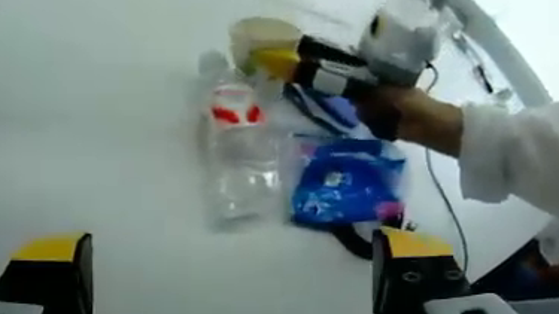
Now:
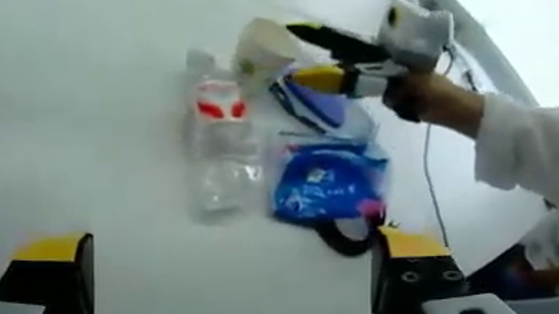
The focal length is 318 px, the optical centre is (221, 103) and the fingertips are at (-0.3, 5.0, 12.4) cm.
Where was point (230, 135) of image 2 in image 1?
[246, 141]
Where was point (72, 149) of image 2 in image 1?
[82, 158]
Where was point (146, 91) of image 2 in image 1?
[158, 97]
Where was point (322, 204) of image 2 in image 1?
[340, 208]
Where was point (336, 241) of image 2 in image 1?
[354, 245]
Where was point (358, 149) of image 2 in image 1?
[375, 150]
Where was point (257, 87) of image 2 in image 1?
[267, 89]
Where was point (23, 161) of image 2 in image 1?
[31, 171]
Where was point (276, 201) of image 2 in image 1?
[294, 206]
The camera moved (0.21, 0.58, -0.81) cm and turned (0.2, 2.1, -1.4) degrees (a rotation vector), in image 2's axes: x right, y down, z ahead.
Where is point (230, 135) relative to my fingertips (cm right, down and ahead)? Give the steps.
Match in image 1: (246, 141)
Lens distortion: small
With the camera's turn undone = (246, 141) rotated by (-0.2, -2.1, 1.4) degrees = (233, 142)
Shift in y = 142 − 135 = 7 px, too small to triangulate
Depth ≈ 28.1 cm
Right of the camera = (x − centre x) × depth ÷ focal length = (230 − 221) × 28.1 ÷ 318 = 0.8 cm
Down from the camera = (y − centre y) × depth ÷ focal length = (135 − 103) × 28.1 ÷ 318 = 2.8 cm
From the fingertips = (right, down, depth) − fingertips = (0.8, 2.8, 28.1) − (-0.3, 5.0, 12.4) = (1.1, -2.2, 15.7) cm
Between the fingers? no
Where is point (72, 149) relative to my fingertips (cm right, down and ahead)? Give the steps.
Match in image 1: (82, 158)
Lens distortion: too large to triangulate
Depth ≈ 25.6 cm
Right of the camera ≈ -13.2 cm
Down from the camera ≈ 4.1 cm
From the fingertips = (right, down, depth) − fingertips = (-13.2, 4.1, 25.6) − (-0.3, 5.0, 12.4) = (-12.9, -0.9, 13.2) cm
Between the fingers? no
